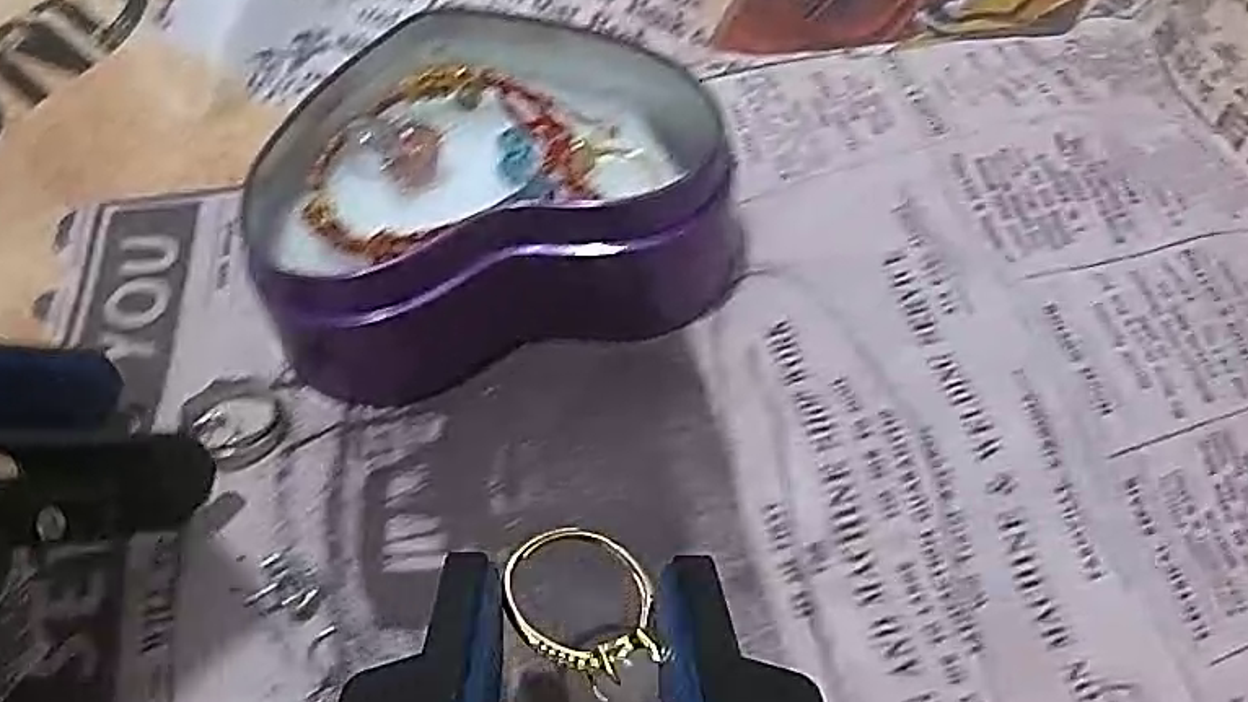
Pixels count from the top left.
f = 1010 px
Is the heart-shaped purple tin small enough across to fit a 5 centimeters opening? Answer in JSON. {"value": false}
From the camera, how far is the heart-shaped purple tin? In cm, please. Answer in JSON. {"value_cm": 18.9}
